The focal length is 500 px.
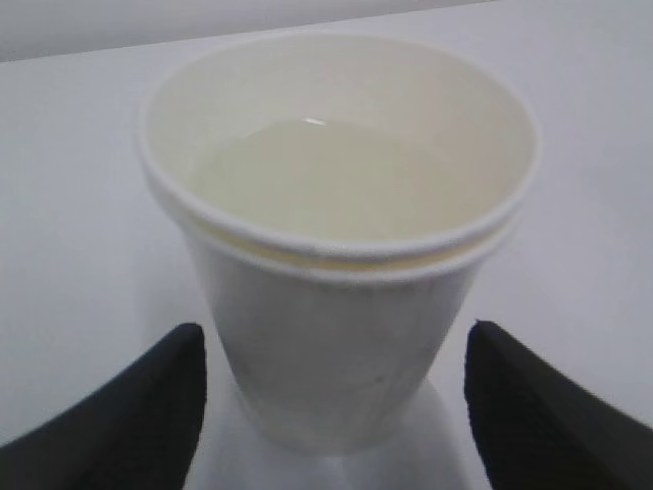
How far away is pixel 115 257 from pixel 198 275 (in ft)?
0.11

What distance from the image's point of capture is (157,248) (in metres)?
0.19

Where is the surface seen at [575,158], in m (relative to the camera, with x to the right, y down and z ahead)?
(0.119, -0.033, 0.241)

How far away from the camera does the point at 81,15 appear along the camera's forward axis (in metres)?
0.31

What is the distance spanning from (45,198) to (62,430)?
0.16 metres

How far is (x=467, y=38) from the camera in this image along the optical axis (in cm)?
35.1

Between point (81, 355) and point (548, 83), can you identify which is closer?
point (81, 355)

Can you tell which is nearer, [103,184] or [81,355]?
[81,355]

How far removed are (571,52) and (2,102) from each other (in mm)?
344

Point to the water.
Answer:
(327, 185)

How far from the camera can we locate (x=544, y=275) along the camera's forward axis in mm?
183

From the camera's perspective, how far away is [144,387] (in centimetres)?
8.5

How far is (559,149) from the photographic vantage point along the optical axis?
247 millimetres

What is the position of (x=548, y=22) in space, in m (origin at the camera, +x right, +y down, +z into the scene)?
(0.165, -0.153, 0.377)

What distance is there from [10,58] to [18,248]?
19.0cm

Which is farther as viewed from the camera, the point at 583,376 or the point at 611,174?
the point at 611,174

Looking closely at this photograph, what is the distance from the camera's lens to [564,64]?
32.2 centimetres

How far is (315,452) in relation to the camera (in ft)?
0.43
